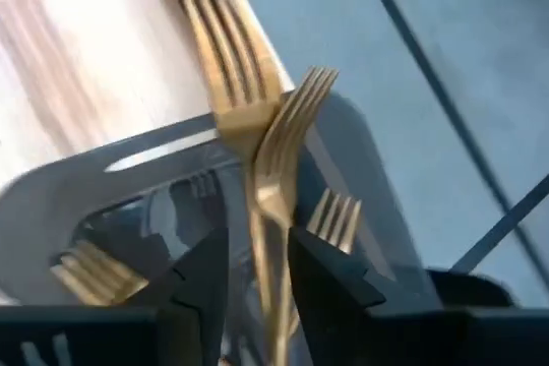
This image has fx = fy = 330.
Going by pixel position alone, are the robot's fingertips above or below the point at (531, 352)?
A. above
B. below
A.
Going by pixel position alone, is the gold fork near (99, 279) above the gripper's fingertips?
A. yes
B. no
B.
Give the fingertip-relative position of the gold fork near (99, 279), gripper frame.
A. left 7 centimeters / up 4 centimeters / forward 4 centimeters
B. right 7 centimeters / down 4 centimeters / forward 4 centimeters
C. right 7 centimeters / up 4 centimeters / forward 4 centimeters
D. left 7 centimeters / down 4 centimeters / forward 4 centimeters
D.
